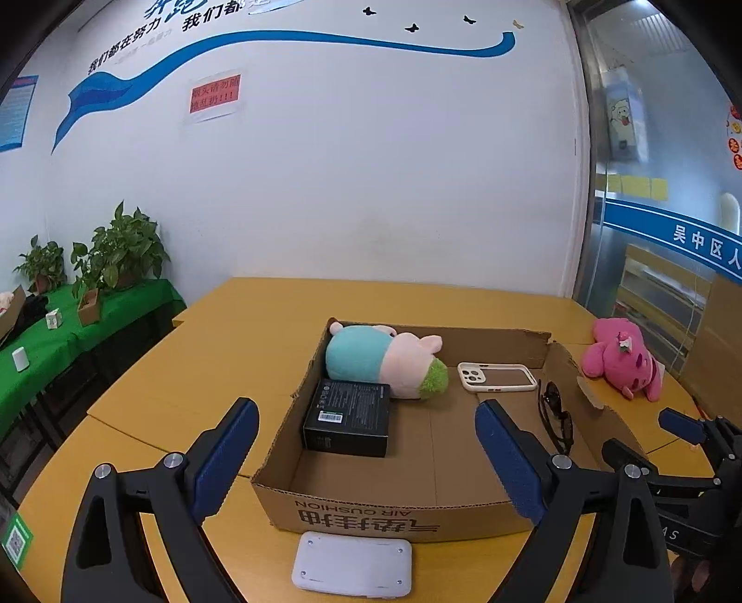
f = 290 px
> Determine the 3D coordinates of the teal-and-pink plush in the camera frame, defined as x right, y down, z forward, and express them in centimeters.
[1.9, 5.6, 39.6]
